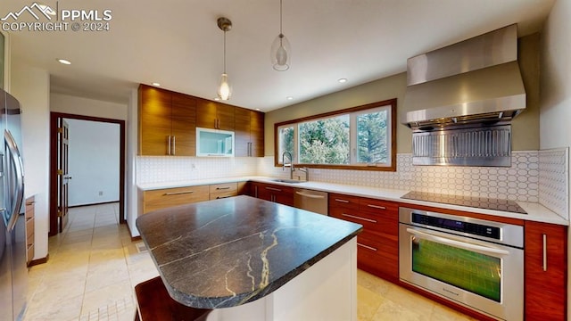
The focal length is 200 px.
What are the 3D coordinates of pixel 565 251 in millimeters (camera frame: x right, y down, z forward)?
(1779, 582, 1296)

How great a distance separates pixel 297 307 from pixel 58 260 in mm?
3302

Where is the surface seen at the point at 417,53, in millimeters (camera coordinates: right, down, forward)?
(1318, -1068, 2041)

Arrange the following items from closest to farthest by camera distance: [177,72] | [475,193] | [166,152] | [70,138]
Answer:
[475,193]
[177,72]
[166,152]
[70,138]

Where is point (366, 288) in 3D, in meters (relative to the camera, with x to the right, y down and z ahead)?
(0.79, 1.26, 2.00)

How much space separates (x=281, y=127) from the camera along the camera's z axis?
13.9 ft

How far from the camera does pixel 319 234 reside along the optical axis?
1076mm

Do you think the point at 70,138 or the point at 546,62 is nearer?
the point at 546,62

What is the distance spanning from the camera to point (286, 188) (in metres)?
3.16

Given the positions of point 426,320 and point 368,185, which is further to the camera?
point 368,185

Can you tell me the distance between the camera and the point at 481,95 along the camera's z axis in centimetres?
165

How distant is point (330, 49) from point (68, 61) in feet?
9.33

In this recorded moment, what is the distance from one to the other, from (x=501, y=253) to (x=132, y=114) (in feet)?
14.5

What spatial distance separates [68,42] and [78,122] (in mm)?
4816

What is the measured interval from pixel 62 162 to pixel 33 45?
2.37 meters

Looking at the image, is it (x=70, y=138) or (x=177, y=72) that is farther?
(x=70, y=138)

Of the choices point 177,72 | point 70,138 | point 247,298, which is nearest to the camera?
point 247,298

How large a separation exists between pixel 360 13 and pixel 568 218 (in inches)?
74.5

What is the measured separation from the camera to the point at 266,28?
166 cm

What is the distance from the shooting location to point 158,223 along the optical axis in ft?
4.00

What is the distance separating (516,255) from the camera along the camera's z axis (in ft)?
4.73

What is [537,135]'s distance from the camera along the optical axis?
174 cm

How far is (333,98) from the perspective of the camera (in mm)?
3246
